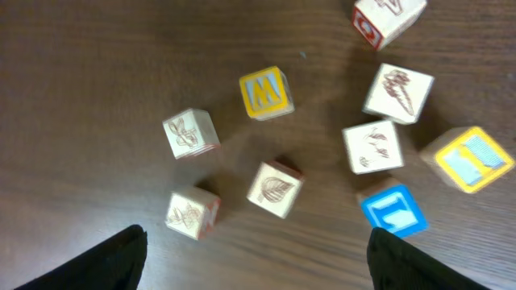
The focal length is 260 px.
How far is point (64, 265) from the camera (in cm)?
6.4
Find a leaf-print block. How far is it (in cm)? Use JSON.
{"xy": [278, 180], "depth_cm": 18.8}
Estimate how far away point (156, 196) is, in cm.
25.2
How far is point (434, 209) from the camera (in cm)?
18.7
